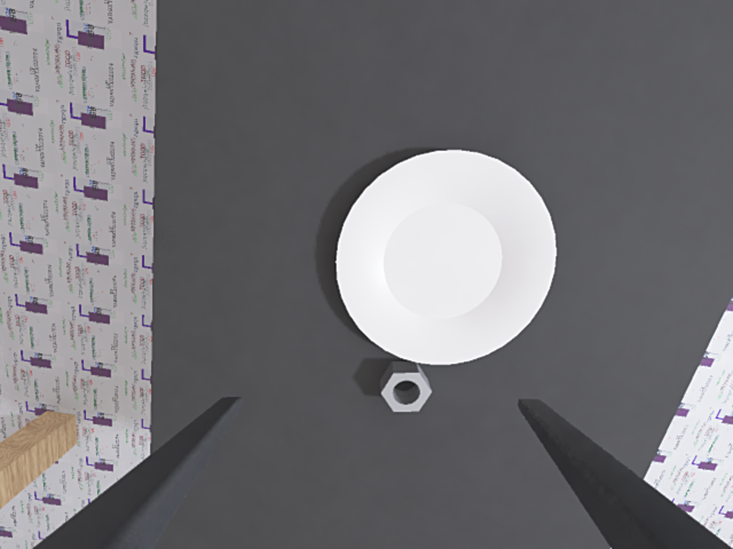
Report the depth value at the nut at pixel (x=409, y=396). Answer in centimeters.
29.0
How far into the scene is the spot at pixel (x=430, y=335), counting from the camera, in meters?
0.275
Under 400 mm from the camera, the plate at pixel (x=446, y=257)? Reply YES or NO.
YES
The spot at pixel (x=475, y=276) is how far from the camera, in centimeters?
26.8
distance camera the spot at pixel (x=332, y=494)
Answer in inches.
13.0
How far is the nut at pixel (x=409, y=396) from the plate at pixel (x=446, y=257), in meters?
0.132
